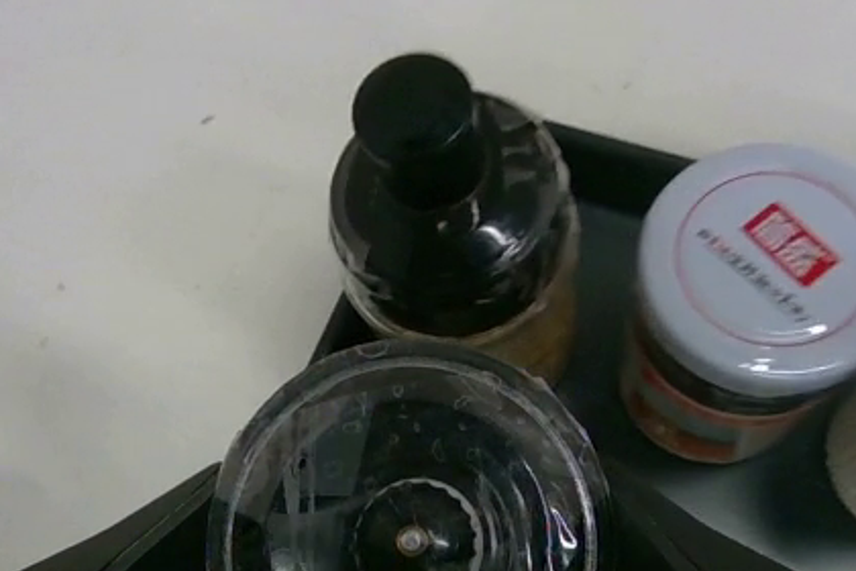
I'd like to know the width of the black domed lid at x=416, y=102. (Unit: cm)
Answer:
2.3 cm
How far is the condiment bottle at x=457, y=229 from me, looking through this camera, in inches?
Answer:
7.0 in
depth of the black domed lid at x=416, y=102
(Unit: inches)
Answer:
6.1 in
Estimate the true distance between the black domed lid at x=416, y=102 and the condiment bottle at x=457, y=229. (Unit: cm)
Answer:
3.2 cm
